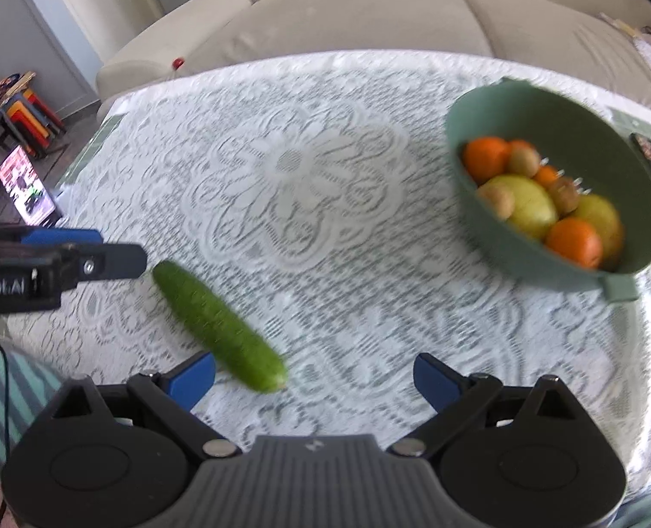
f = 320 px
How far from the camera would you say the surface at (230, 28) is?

0.674 m

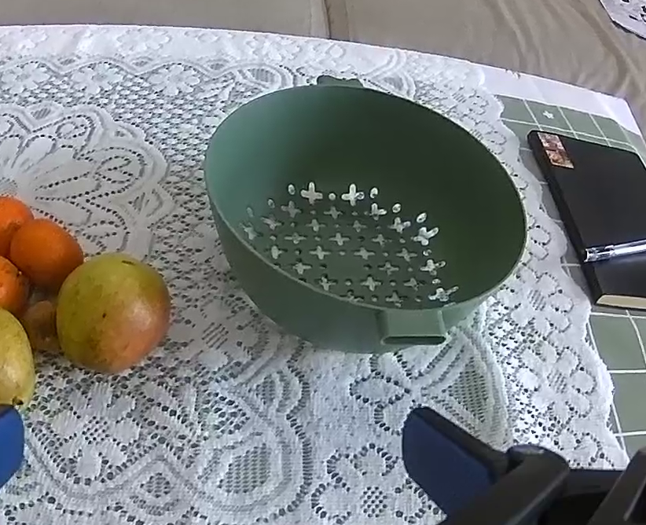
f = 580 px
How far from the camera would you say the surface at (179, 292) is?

0.372 m

